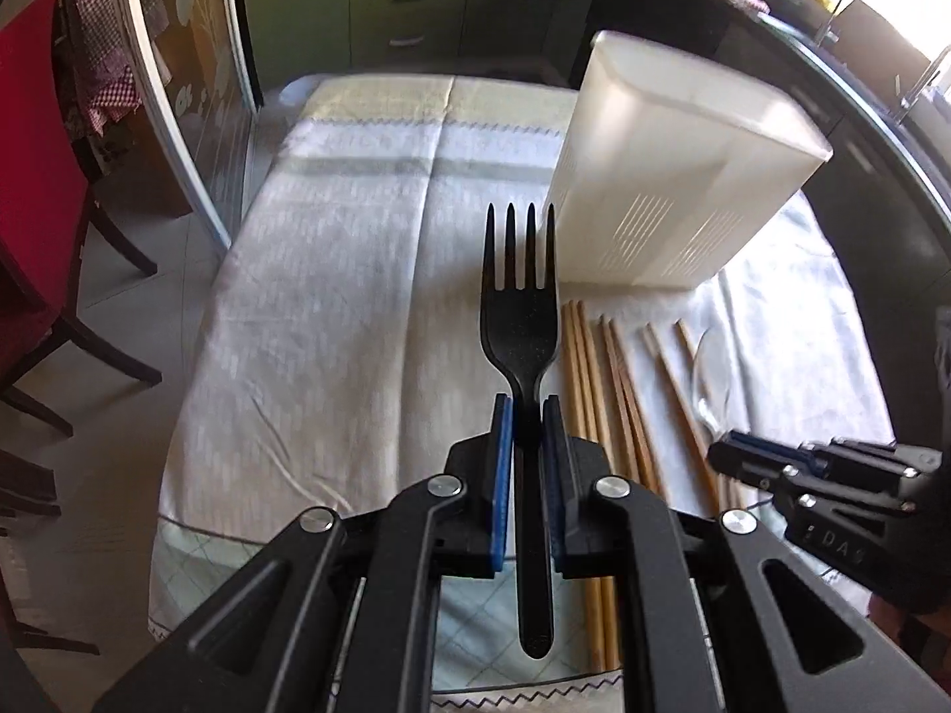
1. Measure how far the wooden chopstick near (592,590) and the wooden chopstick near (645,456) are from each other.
around 8.9 centimeters
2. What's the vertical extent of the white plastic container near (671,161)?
around 15.9 centimeters
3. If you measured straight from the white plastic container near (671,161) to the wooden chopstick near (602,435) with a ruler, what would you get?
around 16.1 centimeters
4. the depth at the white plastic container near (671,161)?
around 18.2 centimeters
